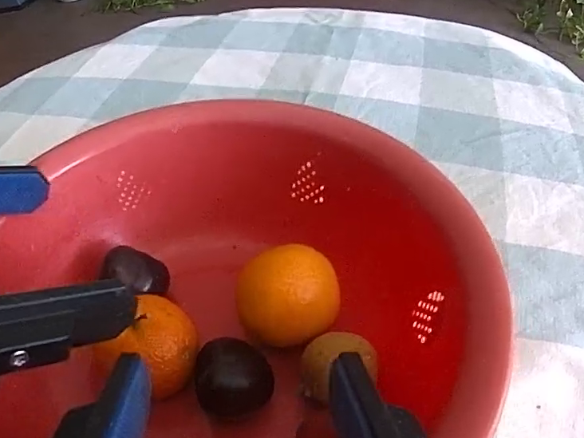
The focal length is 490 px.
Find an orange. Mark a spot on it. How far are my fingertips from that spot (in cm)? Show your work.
Where the fingertips would meet: pixel (240, 376), depth ≈ 12.9 cm
Orange: pixel (286, 290), depth ≈ 16.7 cm
Forward = object depth - fingertip depth = 16.7 - 12.9 = 3.8 cm
Right of the fingertips ≈ 1.6 cm
Down from the fingertips ≈ -2.0 cm
Straight-line distance = √(forward² + right² + down²) = √(3.8² + 1.6² + (-2.0)²) = 4.6 cm
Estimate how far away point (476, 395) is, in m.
0.109
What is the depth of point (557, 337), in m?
0.169
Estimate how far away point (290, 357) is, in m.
0.182
